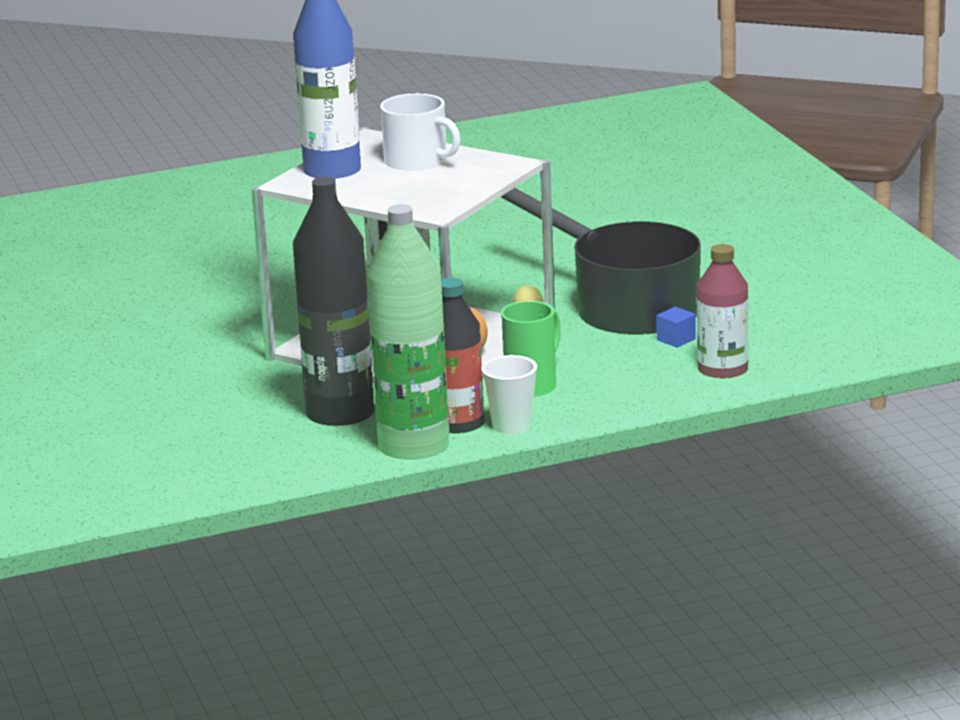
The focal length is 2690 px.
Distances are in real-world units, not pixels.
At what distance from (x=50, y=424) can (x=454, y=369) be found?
1.733ft

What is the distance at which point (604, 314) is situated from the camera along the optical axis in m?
3.579

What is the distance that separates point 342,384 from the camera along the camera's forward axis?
10.964 feet

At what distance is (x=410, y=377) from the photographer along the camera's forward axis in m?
3.226

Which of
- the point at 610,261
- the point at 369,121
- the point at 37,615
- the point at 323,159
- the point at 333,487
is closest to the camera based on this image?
the point at 333,487

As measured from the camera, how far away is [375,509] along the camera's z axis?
4515 mm

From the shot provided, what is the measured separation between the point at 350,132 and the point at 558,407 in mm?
446

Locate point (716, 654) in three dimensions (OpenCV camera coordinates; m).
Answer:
(0.355, 0.443, 4.049)

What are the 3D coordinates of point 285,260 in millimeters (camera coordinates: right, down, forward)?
(-279, -143, 3859)

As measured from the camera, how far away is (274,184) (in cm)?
346.4

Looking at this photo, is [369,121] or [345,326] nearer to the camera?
[345,326]

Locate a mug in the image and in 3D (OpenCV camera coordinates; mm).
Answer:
[416,132], at (-82, -293, 3465)

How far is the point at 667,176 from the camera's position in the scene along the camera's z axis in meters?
4.094

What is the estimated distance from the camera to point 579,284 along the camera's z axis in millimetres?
3606

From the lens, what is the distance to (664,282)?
354.7 cm

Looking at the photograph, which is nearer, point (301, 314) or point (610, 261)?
point (301, 314)

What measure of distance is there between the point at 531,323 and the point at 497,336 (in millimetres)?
198

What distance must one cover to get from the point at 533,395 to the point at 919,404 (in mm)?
1629
